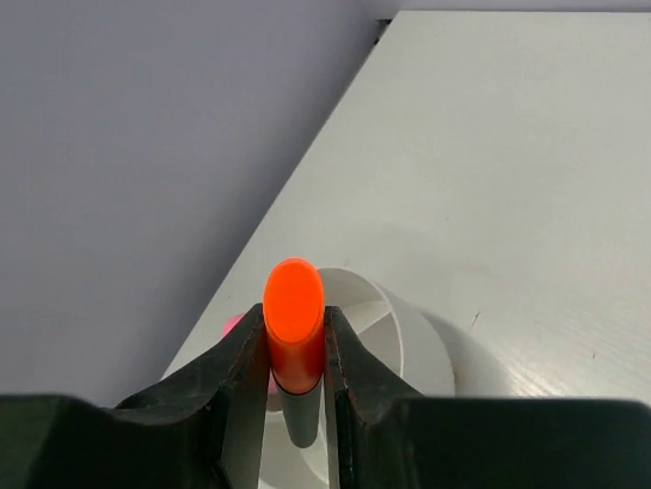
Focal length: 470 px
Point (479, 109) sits 42.3 centimeters from the camera.
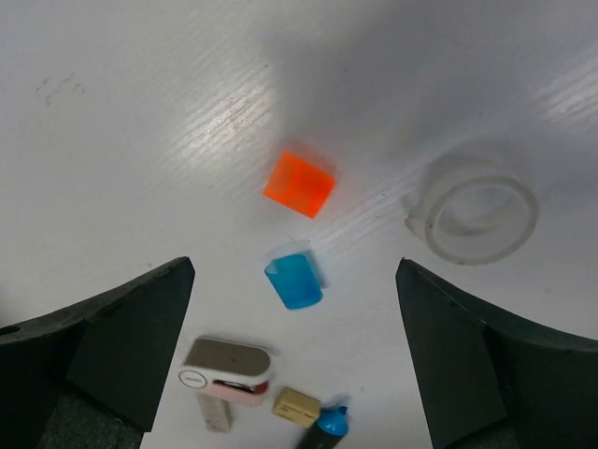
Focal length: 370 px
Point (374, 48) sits 16.1 centimeters from the camera.
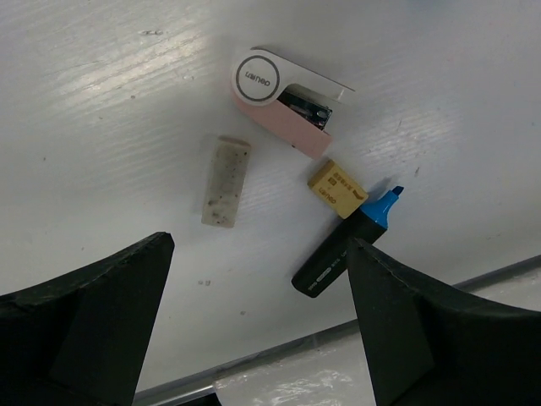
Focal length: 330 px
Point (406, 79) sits 19.1 centimeters from the camera.
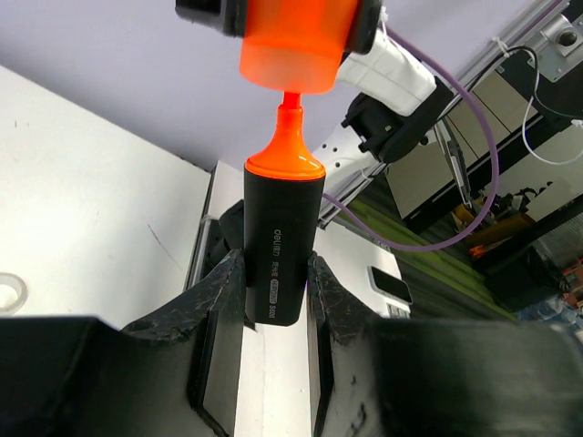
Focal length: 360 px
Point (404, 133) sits 45.0 centimeters from the camera.
